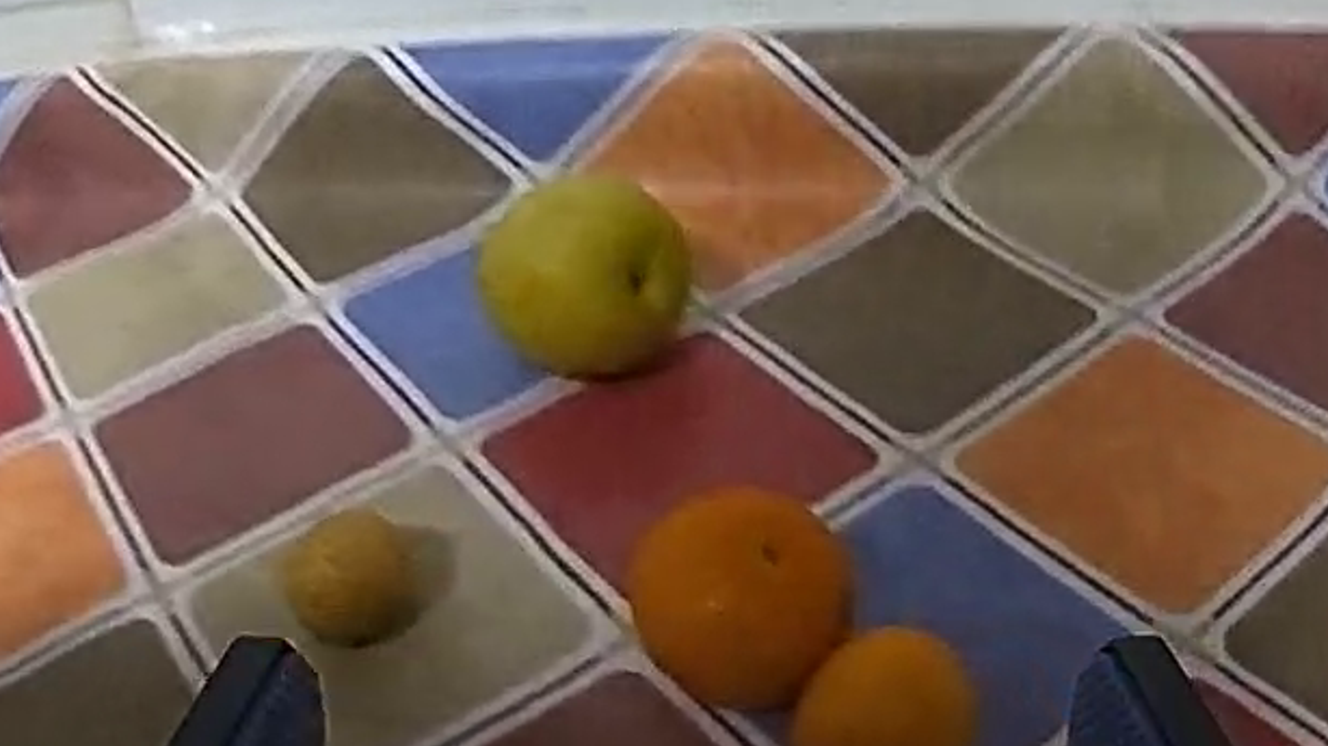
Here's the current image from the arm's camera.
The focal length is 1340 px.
With a dark bar growing down from the image's top, would the small tan fruit at (x=347, y=576) stay uncovered longer than the yellow-green fruit at (x=587, y=262)?
Answer:
yes
Were this image turned on its side clockwise, would the yellow-green fruit at (x=587, y=262) be shown below or above the small tan fruit at (x=347, y=576)?
Answer:
below
Along the image's horizontal, which way should someone push the small tan fruit at (x=347, y=576) to move it toward the yellow-green fruit at (x=587, y=262), left or right?
Answer:
right
With a gradient filter shading the lower part of the frame, which of the small tan fruit at (x=347, y=576) or the yellow-green fruit at (x=587, y=262) receives heavier shading?
Answer:
the small tan fruit
